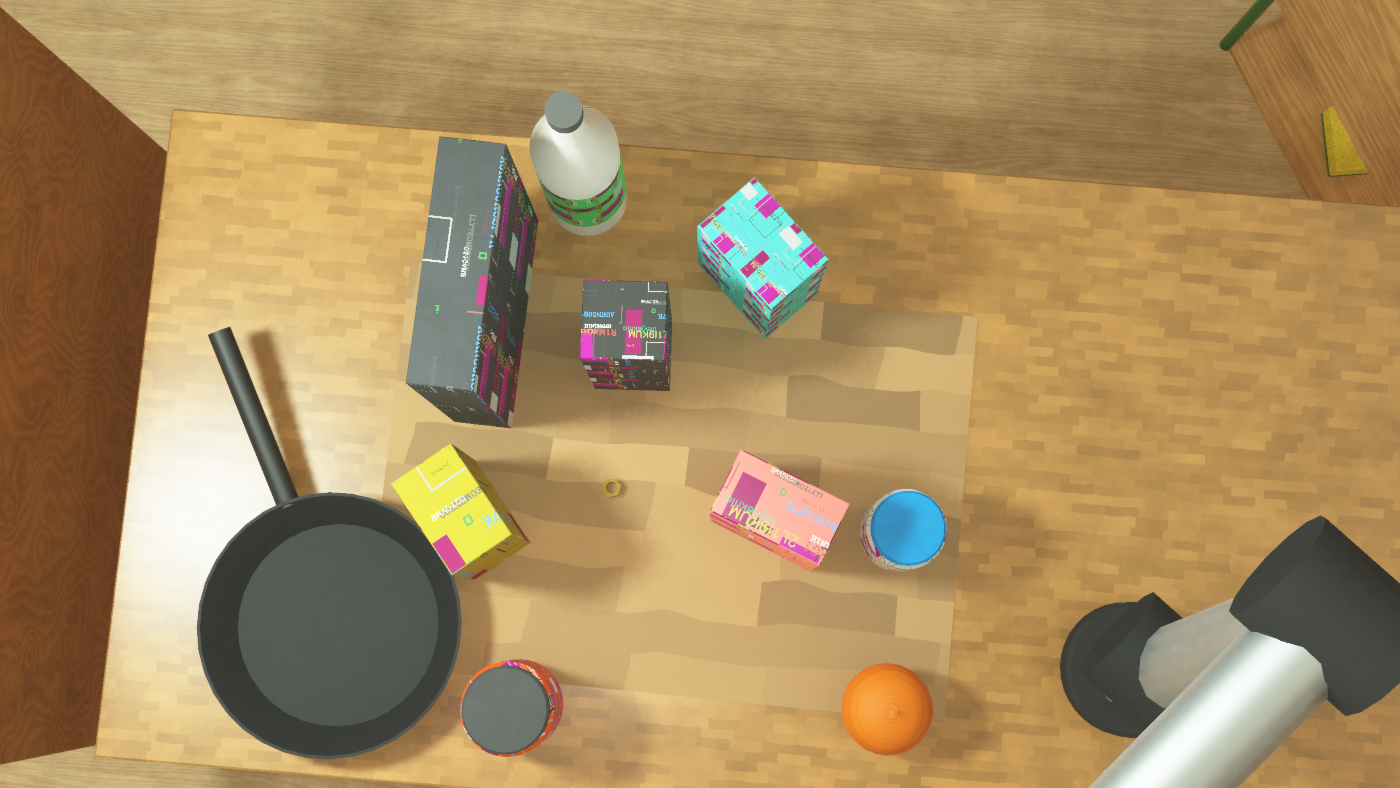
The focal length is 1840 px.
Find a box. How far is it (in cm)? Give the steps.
Location: (460, 513)
Edges: (426, 536), (494, 490)
Span in pixels = sqrt((494 - 426)^2 + (536 - 490)^2) = 82 px
Real span ≈ 7.1 cm
Distance from the camera = focal length * real span / span in pixels = 1840 * 7.1 / 82 = 159.3 cm
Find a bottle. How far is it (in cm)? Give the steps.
Location: (579, 165)
Edges: (536, 173), (619, 152)
Span in pixels = sqrt((619 - 536)^2 + (173 - 152)^2) = 86 px
Real span ≈ 7.3 cm
Distance from the camera = focal length * real span / span in pixels = 1840 * 7.3 / 86 = 156.2 cm
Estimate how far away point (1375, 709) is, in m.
1.694
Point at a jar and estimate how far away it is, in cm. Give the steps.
Location: (903, 530)
Edges: (864, 550), (941, 511)
Span in pixels = sqrt((941 - 864)^2 + (550 - 511)^2) = 86 px
Real span ≈ 7.8 cm
Distance from the camera = focal length * real span / span in pixels = 1840 * 7.8 / 86 = 166.9 cm
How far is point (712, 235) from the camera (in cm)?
157.7
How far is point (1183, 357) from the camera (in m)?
1.735
